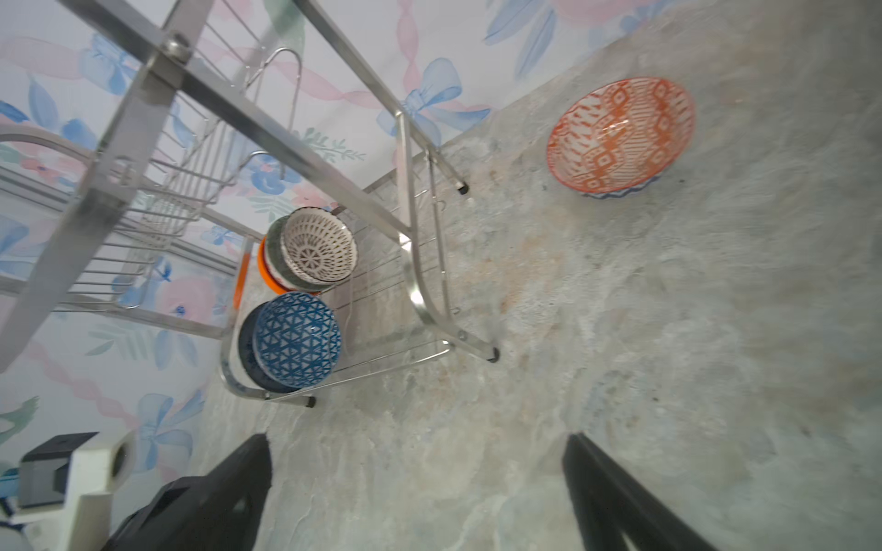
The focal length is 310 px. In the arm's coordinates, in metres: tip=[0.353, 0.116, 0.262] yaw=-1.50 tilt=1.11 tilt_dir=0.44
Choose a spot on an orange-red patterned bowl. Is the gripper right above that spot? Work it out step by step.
Orange-red patterned bowl: at (620, 136)
Going straight down, the gripper lands at: (580, 457)
Gap right in the image ≈ 0.115 m
Gap up in the image ≈ 0.278 m
Image right, in the arm's axes = (cos(yaw), sin(yaw)) = (cos(-1.50), sin(-1.50)) = (0.071, -0.997)
Image up, in the arm's axes = (-sin(yaw), cos(yaw)) = (0.997, 0.071)
Move = gap right × image right + gap up × image up = 0.115 × (0.071, -0.997) + 0.278 × (0.997, 0.071) = (0.285, -0.095) m
Goal = tip + move = (0.353, 0.116) + (0.285, -0.095) = (0.638, 0.021) m
Length of the move = √(0.285² + (-0.095)²) = 0.300 m
Lined up (within 0.02 m)? 0.300 ≥ 0.02, so no
